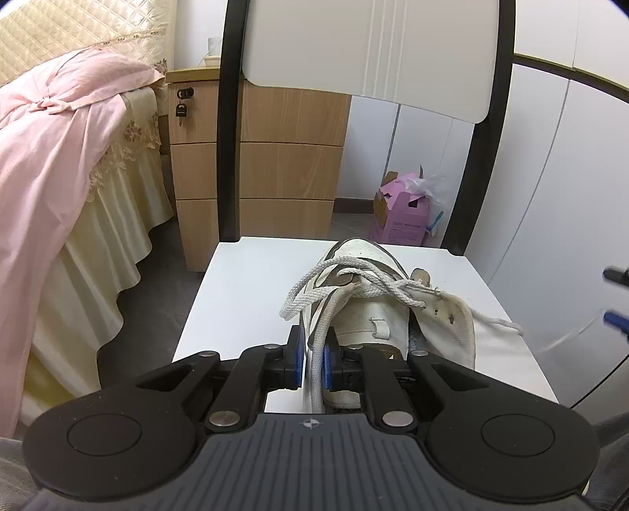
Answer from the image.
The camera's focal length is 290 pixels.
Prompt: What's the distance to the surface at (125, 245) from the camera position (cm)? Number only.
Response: 55.7

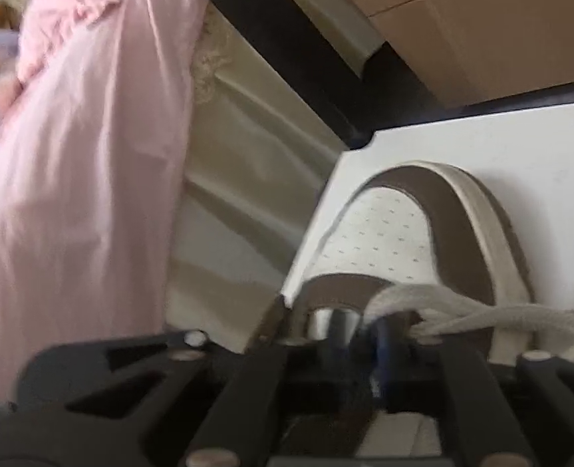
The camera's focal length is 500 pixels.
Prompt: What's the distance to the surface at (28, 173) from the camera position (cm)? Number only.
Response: 47.5

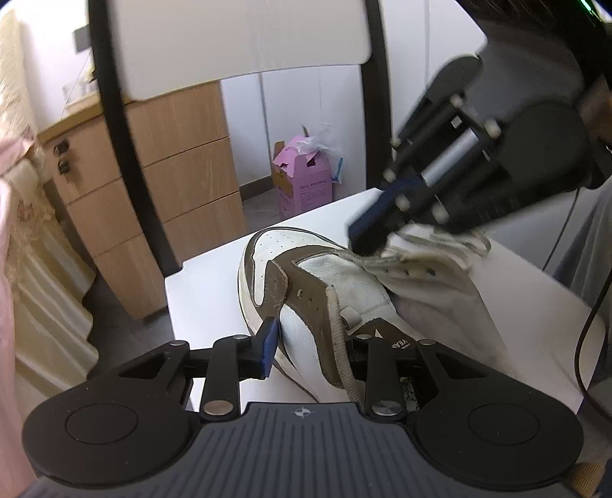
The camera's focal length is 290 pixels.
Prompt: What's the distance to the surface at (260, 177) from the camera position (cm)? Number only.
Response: 121.2

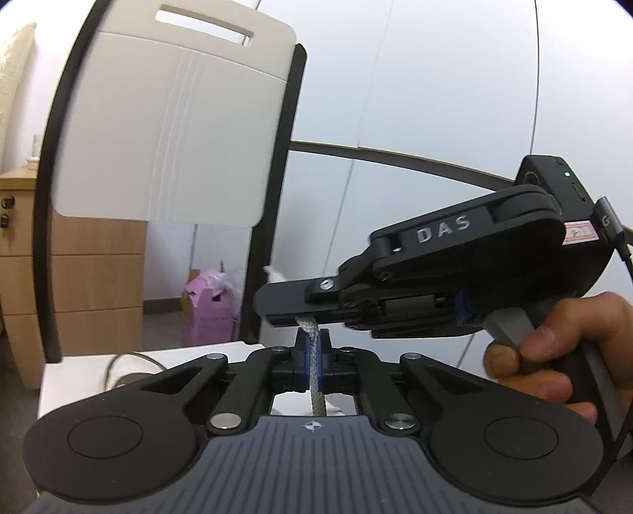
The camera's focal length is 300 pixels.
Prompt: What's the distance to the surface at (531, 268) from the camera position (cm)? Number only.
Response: 11.0

